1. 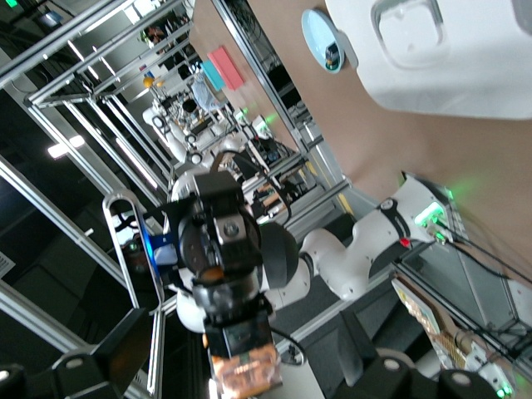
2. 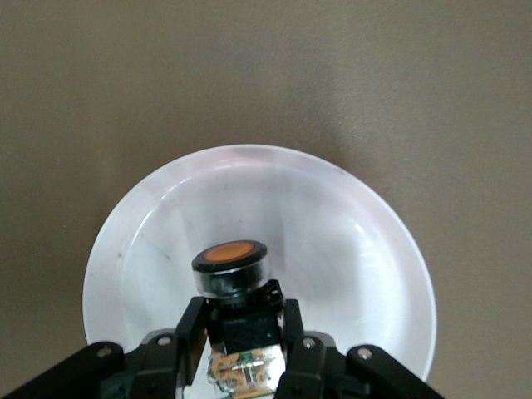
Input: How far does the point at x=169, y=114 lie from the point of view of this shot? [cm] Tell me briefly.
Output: 17.5 centimeters from the camera.
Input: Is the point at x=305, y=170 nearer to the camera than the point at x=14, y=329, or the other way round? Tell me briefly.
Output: Should be the point at x=305, y=170.
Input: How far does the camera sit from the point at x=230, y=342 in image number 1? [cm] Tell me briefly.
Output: Maybe 15.9 centimeters.
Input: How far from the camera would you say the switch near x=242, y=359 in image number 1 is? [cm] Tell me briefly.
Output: Maybe 16.1 centimeters.
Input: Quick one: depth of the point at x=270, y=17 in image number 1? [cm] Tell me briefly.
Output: 120.6 centimeters.
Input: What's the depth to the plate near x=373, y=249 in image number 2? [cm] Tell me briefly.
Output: About 16.3 centimeters from the camera.
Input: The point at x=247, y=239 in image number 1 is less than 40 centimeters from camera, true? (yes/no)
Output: Yes.
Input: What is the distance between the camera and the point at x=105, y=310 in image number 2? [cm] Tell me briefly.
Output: The camera is 18.1 centimeters from the point at x=105, y=310 in image number 2.
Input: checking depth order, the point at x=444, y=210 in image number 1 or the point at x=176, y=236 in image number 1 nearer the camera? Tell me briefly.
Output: The point at x=176, y=236 in image number 1 is nearer the lens.
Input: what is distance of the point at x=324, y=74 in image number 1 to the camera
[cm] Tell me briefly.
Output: It's roughly 109.5 centimeters from the lens.
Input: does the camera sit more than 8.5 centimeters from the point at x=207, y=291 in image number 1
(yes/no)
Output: Yes.
